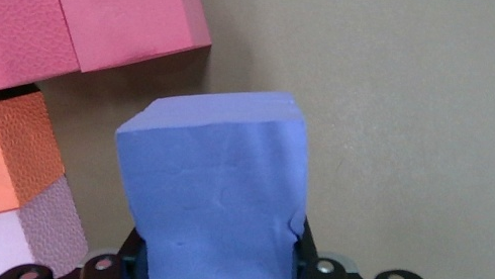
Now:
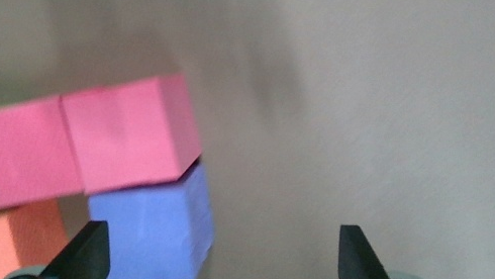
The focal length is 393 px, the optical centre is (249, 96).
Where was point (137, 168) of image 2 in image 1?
[143, 37]
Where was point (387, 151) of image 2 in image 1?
[423, 34]
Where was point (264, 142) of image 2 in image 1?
[284, 28]
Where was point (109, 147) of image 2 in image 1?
[109, 13]
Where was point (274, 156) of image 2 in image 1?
[295, 44]
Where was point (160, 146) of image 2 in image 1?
[169, 8]
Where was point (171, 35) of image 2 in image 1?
out of view
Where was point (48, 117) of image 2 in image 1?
out of view
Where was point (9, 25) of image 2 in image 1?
out of view
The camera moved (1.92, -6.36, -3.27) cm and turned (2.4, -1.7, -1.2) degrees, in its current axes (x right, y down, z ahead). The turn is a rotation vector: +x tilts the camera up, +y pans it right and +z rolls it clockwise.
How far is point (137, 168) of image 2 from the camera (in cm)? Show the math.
In image 1: (143, 37)
Lens distortion: small
With the camera's turn undone = (143, 37) rotated by (-2.4, 1.7, 1.2) degrees = (157, 52)
Disparity in y = 52 - 168 = -116 px
Pixels from centre = 52 - 96 = -44 px
Depth = (focal length * move down - pixels from centre * move ahead) / disparity = (393 * (-6.36) - (-44) * (-3.27)) / (-116) = (-2499.48 - 143.88) / (-116) = -2643.36 / (-116) = 22.8 cm
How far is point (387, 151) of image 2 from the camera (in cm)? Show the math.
In image 1: (423, 34)
Lens distortion: small
With the camera's turn undone = (423, 34) rotated by (-2.4, 1.7, 1.2) degrees = (437, 54)
Disparity in y = 54 - 151 = -97 px
Pixels from centre = 54 - 96 = -42 px
Depth = (focal length * move down - pixels from centre * move ahead) / disparity = (393 * (-6.36) - (-42) * (-3.27)) / (-97) = (-2499.48 - 137.34) / (-97) = -2636.82 / (-97) = 27.2 cm
